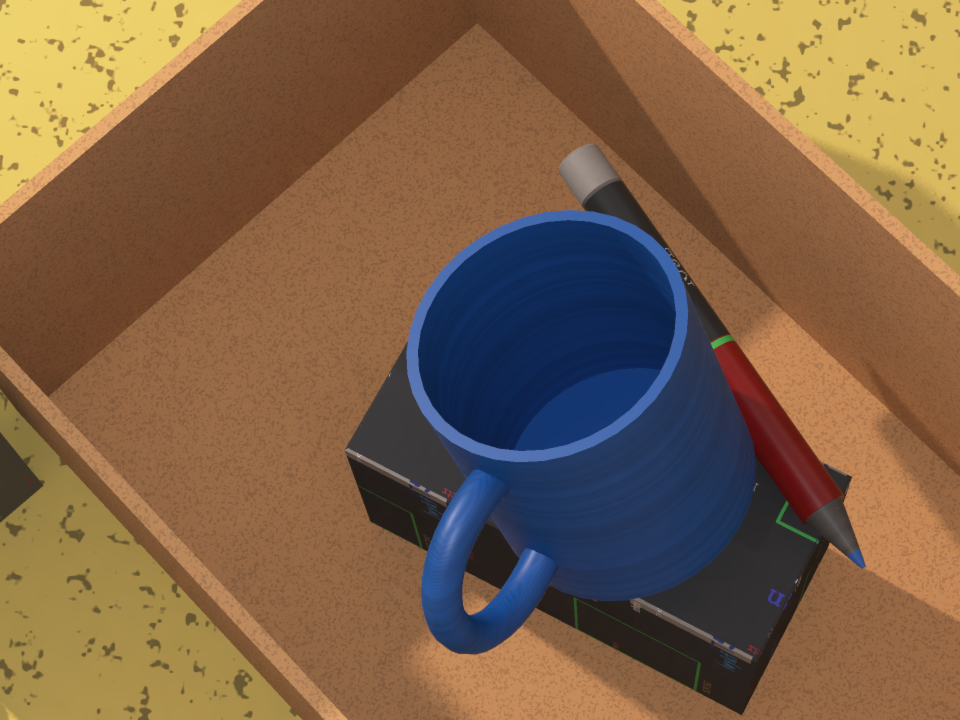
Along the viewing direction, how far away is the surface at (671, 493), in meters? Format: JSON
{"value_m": 0.599}

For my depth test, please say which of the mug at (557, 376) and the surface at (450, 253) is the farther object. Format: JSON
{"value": "surface at (450, 253)"}

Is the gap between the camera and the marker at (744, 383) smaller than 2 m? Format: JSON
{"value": true}

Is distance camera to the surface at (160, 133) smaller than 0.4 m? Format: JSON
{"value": false}

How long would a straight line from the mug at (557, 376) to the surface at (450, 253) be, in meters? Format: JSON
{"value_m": 0.122}

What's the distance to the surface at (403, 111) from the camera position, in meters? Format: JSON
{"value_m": 0.790}

